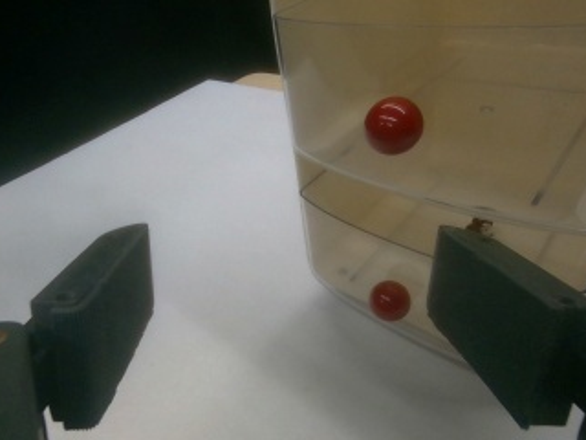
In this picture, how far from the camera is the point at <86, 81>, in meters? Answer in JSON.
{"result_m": 0.503}
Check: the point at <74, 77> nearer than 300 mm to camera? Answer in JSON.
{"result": false}
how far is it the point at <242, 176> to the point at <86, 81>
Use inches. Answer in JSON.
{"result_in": 11.6}
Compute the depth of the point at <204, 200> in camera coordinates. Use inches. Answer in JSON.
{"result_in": 14.0}
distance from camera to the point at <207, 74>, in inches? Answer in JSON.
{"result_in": 26.7}
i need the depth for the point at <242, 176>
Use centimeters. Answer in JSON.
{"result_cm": 37.9}
